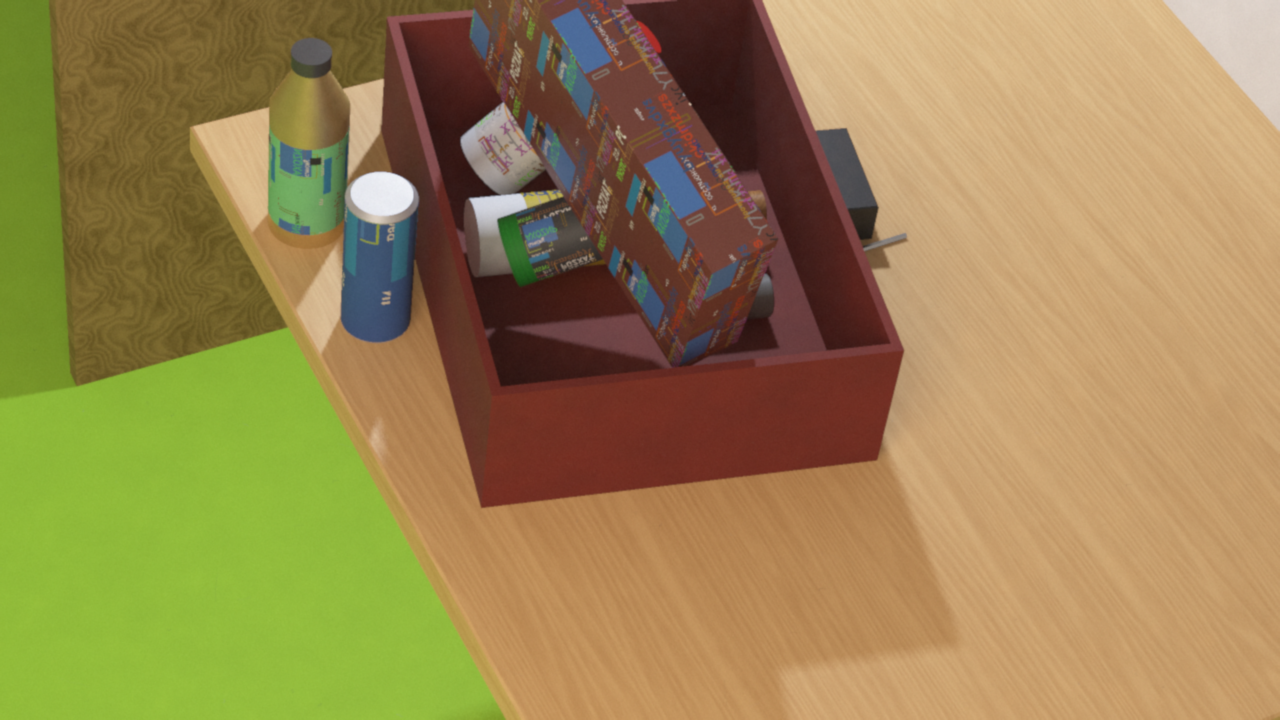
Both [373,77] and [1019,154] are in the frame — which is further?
[373,77]

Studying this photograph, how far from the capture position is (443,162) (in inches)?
92.30

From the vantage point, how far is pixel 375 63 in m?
2.847

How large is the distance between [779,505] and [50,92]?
1417 millimetres

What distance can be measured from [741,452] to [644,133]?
27.8cm

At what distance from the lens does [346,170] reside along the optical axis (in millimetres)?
2238

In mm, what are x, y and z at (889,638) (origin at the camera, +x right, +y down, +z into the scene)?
(175, 196, 2066)

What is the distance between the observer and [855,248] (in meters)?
2.157

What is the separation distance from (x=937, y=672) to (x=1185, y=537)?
0.238 m

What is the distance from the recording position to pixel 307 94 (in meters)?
2.168

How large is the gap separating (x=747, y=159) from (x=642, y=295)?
316 millimetres

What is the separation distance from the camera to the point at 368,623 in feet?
9.224

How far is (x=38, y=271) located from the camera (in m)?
3.081

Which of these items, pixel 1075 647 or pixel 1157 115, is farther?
pixel 1157 115

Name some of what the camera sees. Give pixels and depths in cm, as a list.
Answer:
- box (631, 165): 199.0 cm

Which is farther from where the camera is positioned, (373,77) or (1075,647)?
(373,77)

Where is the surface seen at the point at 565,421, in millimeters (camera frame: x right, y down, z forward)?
(-52, 43, 2060)

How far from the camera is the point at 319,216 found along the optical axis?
2.245 meters
